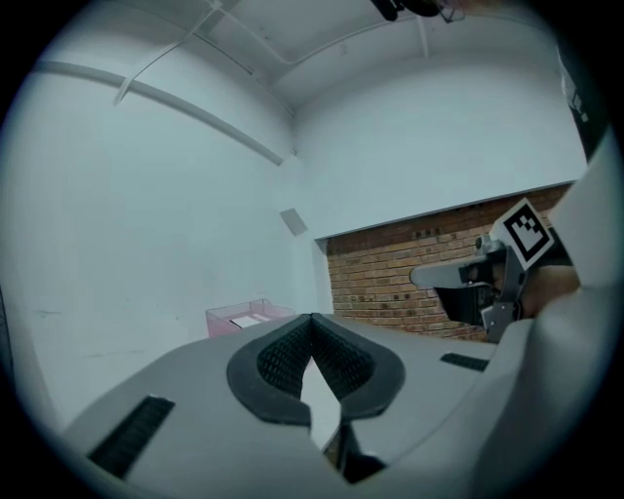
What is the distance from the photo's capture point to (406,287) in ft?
2.81

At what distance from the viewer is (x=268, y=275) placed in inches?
34.63

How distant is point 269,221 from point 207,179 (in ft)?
1.50

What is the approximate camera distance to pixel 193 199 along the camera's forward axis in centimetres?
56.6

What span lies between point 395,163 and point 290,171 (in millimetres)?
755

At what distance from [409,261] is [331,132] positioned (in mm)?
1199

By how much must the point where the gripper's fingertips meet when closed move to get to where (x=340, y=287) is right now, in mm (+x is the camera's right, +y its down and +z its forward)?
(229, 267, 998)

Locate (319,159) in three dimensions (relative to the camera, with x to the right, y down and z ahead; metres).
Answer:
(0.074, -0.727, 1.109)

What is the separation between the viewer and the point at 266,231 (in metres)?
0.93

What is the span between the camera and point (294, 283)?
1.06m

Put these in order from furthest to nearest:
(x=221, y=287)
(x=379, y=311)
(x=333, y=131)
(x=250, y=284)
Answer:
(x=333, y=131), (x=379, y=311), (x=250, y=284), (x=221, y=287)

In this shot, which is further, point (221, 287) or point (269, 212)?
point (269, 212)

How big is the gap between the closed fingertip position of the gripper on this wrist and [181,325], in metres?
0.67

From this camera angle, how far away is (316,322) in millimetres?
98

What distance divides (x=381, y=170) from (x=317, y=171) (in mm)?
501

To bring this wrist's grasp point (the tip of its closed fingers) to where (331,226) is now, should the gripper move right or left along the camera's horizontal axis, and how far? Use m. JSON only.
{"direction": "right", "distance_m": 0.144}

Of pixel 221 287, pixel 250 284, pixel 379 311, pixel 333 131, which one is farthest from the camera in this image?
pixel 333 131

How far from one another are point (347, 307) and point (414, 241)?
679 mm

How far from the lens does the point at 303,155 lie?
1196 mm

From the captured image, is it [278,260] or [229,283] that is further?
[278,260]

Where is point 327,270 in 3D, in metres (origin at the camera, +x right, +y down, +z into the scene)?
(0.135, 0.190, 1.172)

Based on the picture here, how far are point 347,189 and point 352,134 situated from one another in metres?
0.49

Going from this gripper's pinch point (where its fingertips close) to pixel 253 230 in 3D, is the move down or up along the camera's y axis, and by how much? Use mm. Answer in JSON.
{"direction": "up", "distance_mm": 152}

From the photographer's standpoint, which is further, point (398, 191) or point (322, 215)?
point (322, 215)

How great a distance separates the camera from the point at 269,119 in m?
1.02

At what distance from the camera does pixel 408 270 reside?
86.0 cm

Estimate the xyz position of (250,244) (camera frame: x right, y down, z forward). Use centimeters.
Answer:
(-34.5, -1.7, 80.7)
